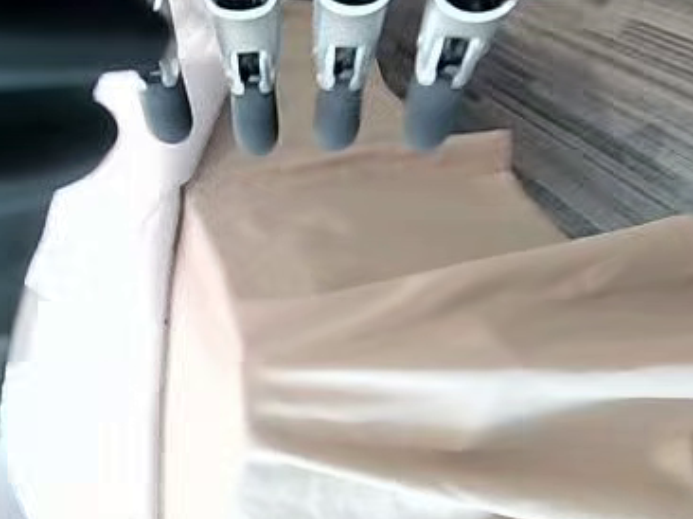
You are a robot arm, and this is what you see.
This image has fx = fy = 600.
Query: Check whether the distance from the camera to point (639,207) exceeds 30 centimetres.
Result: yes
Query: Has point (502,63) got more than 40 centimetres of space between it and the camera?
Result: yes
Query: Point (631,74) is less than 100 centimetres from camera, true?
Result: yes
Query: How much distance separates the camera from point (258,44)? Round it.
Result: 14 centimetres
